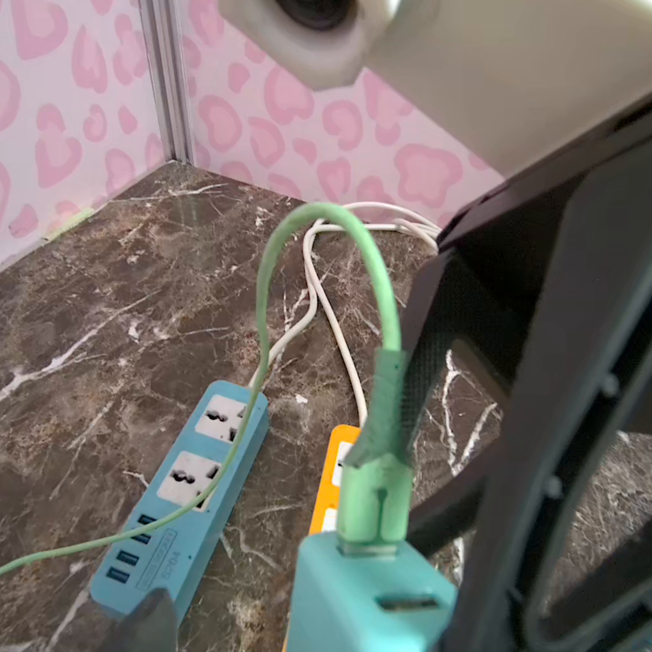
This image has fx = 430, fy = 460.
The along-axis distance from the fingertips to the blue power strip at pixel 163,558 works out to 12 centimeters.
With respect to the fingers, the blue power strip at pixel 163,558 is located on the left.
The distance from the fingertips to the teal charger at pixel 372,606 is 3 centimeters.
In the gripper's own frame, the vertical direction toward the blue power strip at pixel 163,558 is down.
